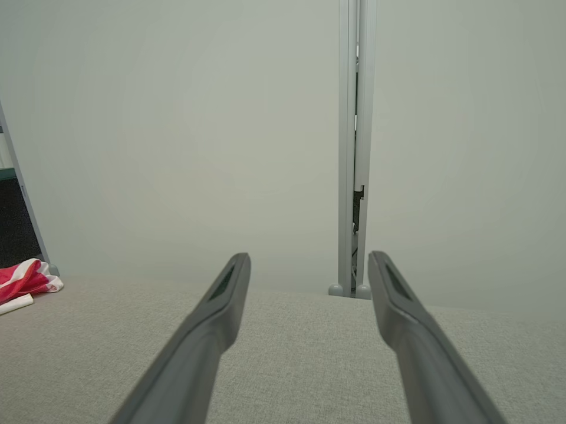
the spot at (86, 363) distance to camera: 33 centimetres.
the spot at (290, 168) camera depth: 71 centimetres.
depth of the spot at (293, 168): 71 centimetres.
